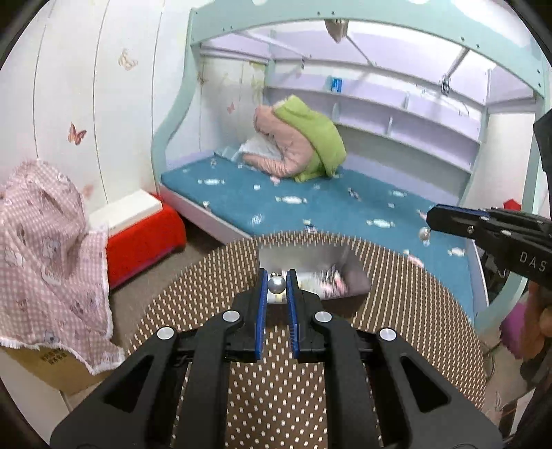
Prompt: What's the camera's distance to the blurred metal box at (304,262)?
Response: Looks like 12.9 in.

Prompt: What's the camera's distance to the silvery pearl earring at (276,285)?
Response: Looks like 4.8 in.

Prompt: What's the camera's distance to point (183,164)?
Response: Looks like 57.0 in.

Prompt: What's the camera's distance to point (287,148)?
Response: Looks like 51.8 in.

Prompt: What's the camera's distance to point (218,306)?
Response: Looks like 11.1 in.

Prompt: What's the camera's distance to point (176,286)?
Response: Looks like 11.8 in.

